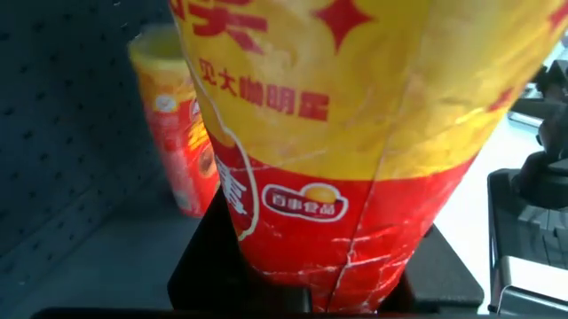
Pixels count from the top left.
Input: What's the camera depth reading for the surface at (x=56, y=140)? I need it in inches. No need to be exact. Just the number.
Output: 10
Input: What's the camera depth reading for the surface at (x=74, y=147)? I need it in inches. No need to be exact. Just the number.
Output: 11
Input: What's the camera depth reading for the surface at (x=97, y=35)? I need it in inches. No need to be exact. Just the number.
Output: 11
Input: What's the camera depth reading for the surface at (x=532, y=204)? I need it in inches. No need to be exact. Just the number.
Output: 19
